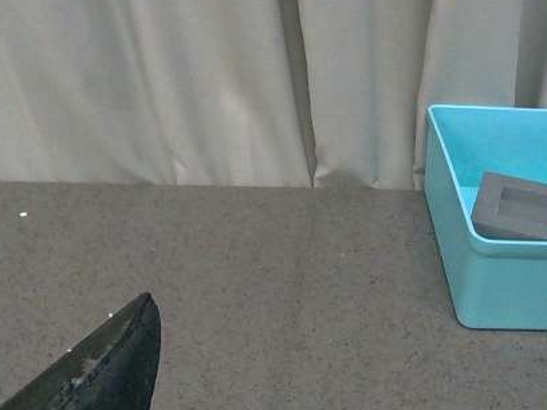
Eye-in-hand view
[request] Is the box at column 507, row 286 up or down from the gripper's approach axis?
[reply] down
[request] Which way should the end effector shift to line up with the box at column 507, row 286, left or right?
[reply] right
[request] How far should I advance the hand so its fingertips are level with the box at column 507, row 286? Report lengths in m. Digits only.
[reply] 0.251
